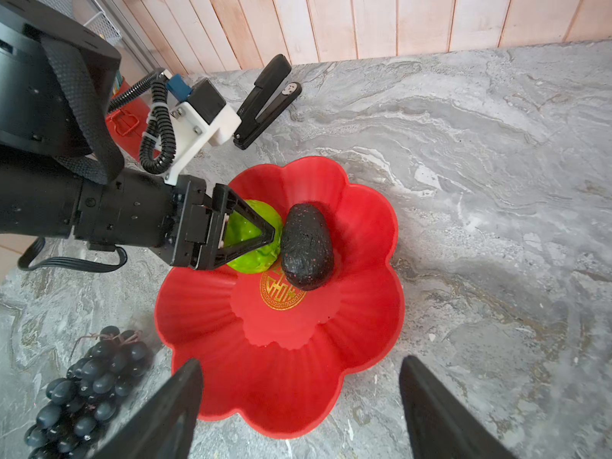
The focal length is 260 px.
The distance from the camera to the gold emblem at pixel [282, 295] is 28.2 cm.
Comparing the spot at [4, 252] with the fruit bowl at pixel [286, 378], the nearer to the camera is the fruit bowl at pixel [286, 378].
Of the spot at [388, 284] and the spot at [416, 100], the one sitting further away is the spot at [416, 100].
The estimated distance from the fruit bowl at pixel [286, 378] to the spot at [4, 252] is 68.9 cm.
The camera sees the spot at [223, 370] at a depth of 24.0 cm.
In camera coordinates, the spot at [238, 268] has a depth of 26.8 cm.
Looking at the spot at [0, 72] and the spot at [148, 47], the camera sits closer to the spot at [0, 72].
In the real scene, the spot at [0, 72] and the spot at [416, 100] are separated by 39.1 cm, point to point.
